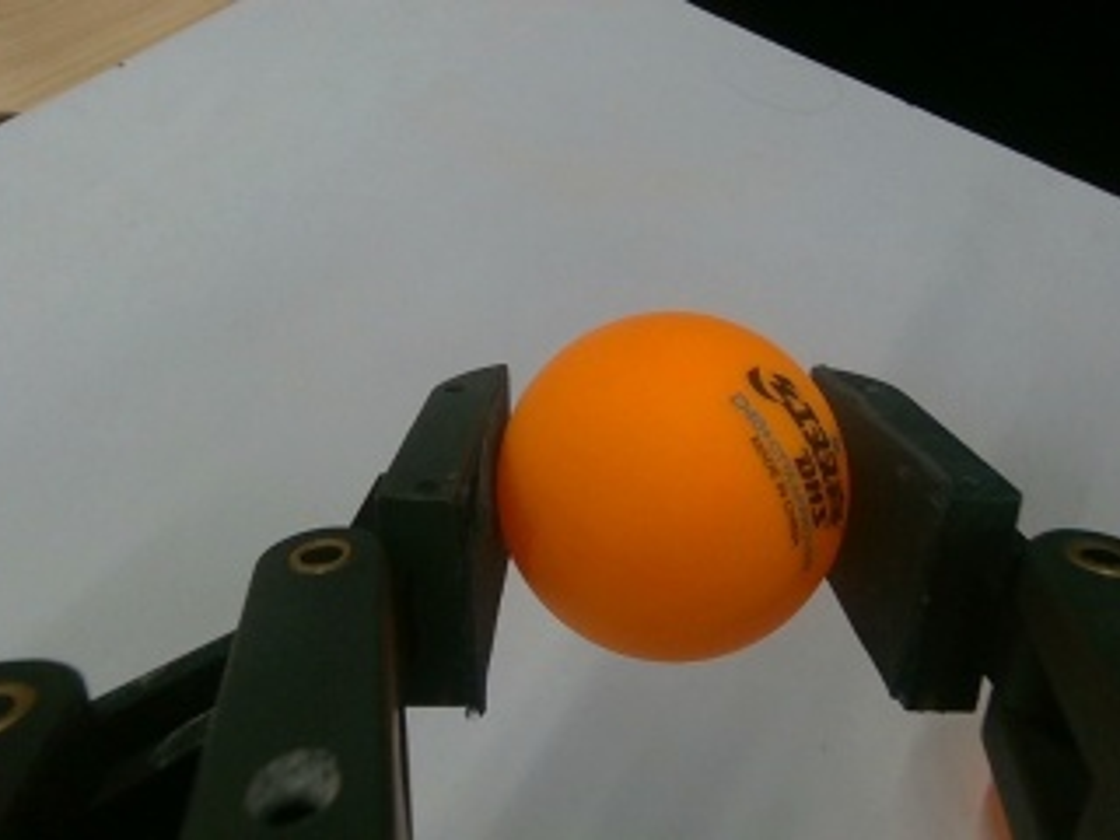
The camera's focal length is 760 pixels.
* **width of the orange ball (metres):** 0.040
